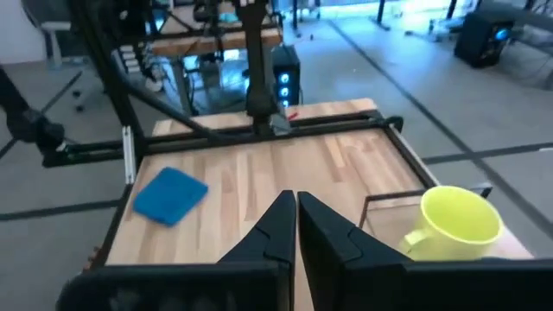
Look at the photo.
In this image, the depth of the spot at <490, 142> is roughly 214.9 cm.
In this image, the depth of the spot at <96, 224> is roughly 171.0 cm.
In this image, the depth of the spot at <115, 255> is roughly 58.0 cm.
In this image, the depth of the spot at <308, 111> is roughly 96.4 cm.
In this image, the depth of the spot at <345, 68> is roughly 336.1 cm.
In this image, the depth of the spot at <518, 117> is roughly 239.8 cm.
